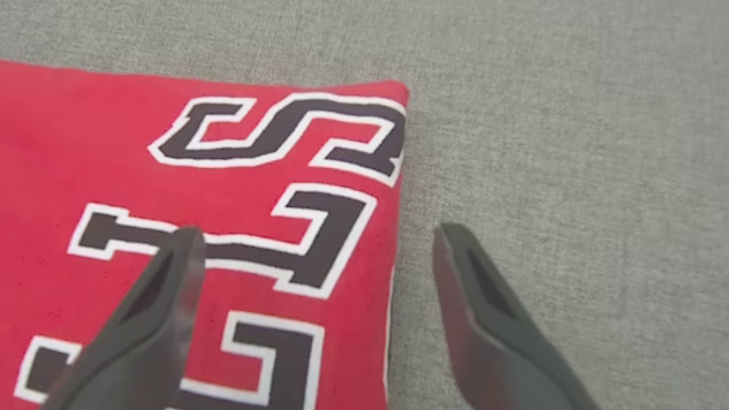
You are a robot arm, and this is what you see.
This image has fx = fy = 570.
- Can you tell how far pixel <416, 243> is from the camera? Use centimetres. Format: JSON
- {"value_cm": 15.2}
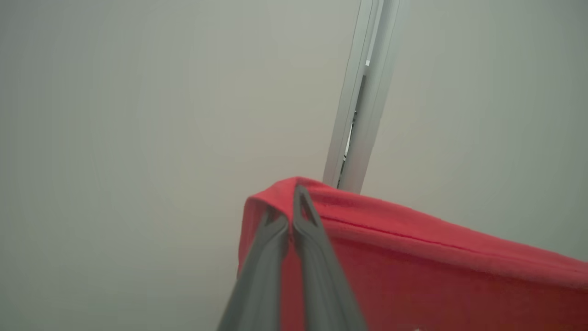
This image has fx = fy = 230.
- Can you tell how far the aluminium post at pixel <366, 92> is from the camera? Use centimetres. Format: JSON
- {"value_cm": 33.3}
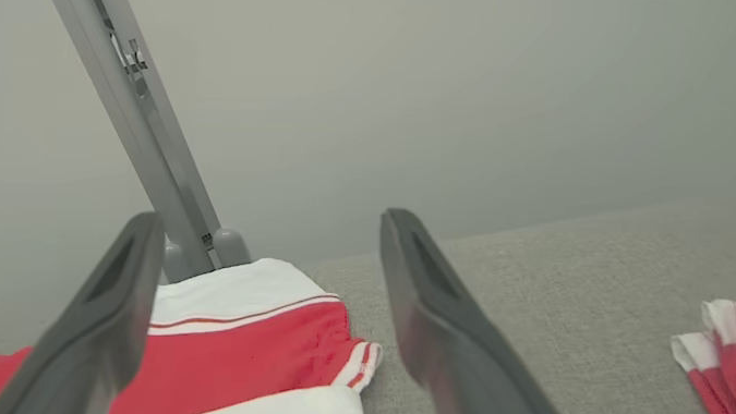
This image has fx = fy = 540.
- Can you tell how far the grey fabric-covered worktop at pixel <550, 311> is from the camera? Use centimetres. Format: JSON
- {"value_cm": 30.5}
